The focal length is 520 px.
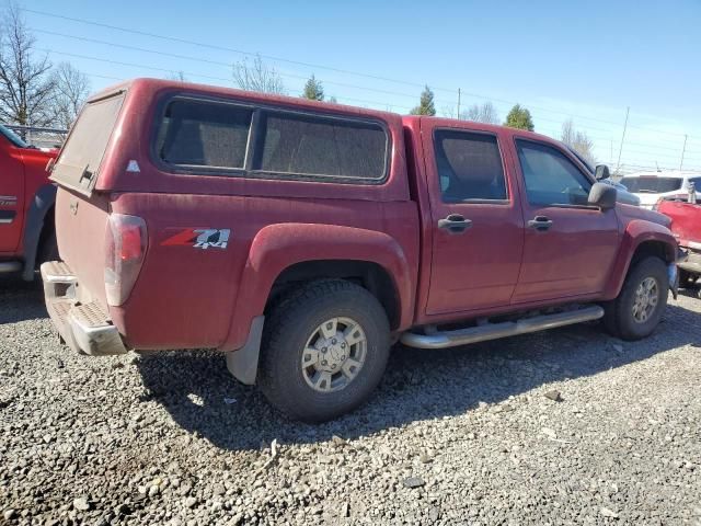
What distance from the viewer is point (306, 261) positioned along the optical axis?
3072mm

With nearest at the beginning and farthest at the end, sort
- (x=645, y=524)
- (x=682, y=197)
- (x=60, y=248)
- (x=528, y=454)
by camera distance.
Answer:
(x=645, y=524), (x=528, y=454), (x=60, y=248), (x=682, y=197)

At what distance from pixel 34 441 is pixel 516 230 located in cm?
339

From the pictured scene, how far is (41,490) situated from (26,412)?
2.71 ft

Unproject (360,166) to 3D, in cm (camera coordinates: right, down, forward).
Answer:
(7, -62, 336)

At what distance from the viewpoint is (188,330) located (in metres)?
2.78

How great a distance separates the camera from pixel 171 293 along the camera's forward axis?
2662 millimetres

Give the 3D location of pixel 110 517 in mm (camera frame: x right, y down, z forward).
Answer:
(-1067, 1130, 2322)

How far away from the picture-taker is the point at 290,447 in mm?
2984

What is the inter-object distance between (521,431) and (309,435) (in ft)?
4.45

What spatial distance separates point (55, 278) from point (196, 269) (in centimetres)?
135

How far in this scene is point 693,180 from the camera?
1360 centimetres

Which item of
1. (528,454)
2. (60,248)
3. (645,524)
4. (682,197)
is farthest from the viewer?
(682,197)

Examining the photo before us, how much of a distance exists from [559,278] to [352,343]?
2.09 metres

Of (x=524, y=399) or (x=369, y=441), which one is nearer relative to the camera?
(x=369, y=441)

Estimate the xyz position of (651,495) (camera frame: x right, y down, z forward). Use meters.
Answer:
(1.58, 1.22, 2.75)

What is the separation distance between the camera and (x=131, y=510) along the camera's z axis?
2391 mm

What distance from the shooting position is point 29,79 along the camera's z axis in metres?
32.0

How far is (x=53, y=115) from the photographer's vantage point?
34000mm

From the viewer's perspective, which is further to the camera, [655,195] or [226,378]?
[655,195]

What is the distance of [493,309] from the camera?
407 centimetres

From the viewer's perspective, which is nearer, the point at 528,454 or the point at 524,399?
the point at 528,454

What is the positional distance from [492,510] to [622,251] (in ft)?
10.4
